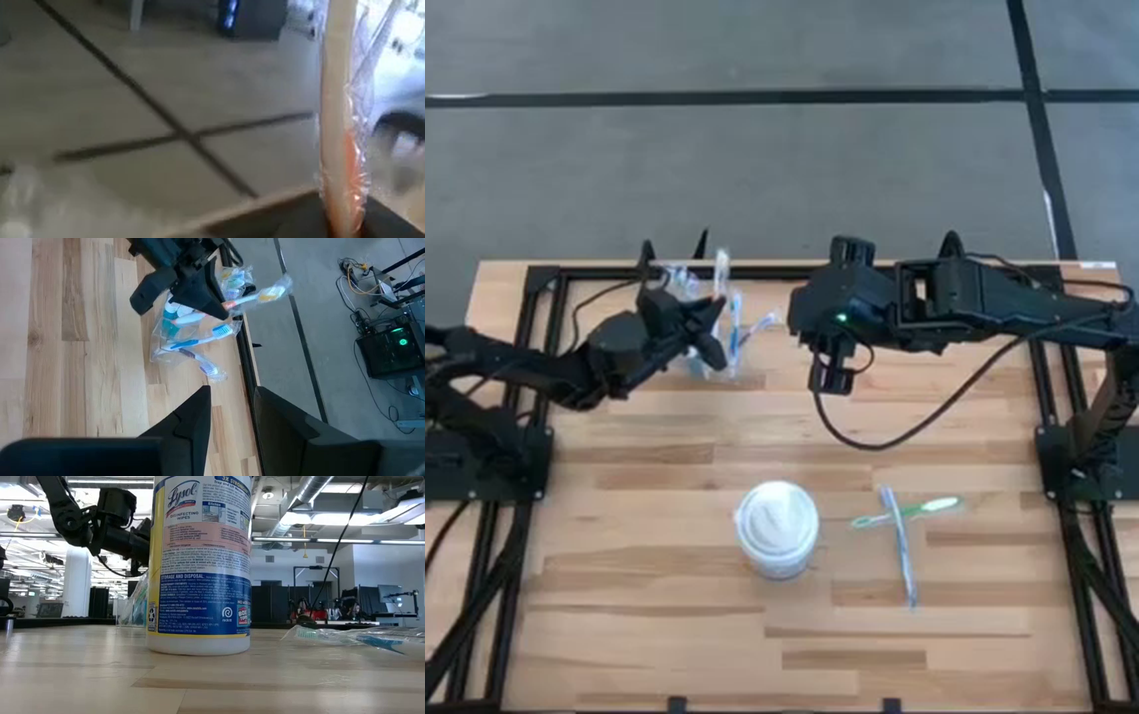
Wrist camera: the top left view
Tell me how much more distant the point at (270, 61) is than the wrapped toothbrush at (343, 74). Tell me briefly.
3.40 meters, approximately.
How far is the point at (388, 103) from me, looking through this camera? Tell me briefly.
The camera is 3.00 meters from the point at (388, 103).
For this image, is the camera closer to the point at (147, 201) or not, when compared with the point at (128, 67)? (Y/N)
Y
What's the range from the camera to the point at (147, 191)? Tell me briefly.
Roughly 1.93 meters from the viewpoint.
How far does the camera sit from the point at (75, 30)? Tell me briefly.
3.42 meters.
